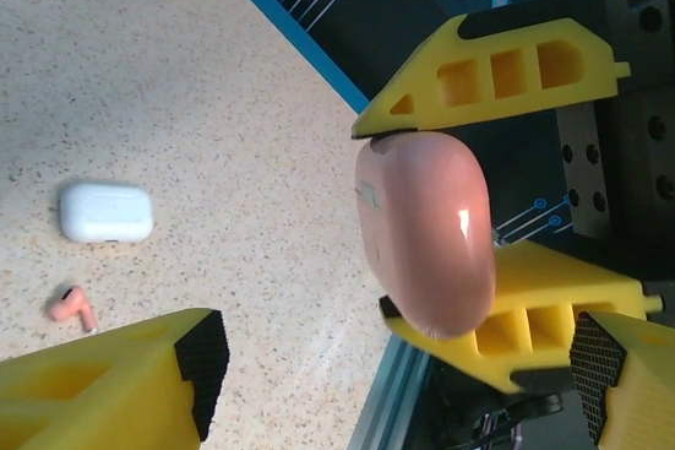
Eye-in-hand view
In which direction, right or left, would the earbud at (71, 304) travel across the frame if it were brought toward the middle?
Answer: Right.
The earbud at (71, 304) never gets reached by a sideways scan starting at the image centre if the scan goes which way, right or left?
Answer: Right.
Cutting the print down the middle and keeping only the right piece, would you still have most of the white charging case at (99, 212)?
Answer: No.
